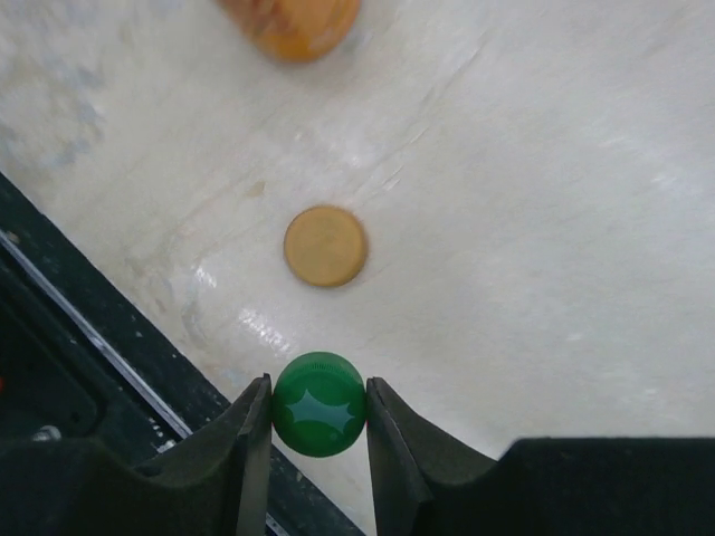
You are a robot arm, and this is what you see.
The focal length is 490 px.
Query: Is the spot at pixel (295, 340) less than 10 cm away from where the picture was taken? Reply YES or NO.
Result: NO
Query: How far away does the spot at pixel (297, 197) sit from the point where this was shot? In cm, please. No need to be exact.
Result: 25
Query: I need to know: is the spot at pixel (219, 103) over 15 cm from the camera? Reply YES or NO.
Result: YES
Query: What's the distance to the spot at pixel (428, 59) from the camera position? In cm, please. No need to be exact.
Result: 23
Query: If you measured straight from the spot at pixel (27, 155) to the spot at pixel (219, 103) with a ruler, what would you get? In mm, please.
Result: 126
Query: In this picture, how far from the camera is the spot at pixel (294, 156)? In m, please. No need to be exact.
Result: 0.25
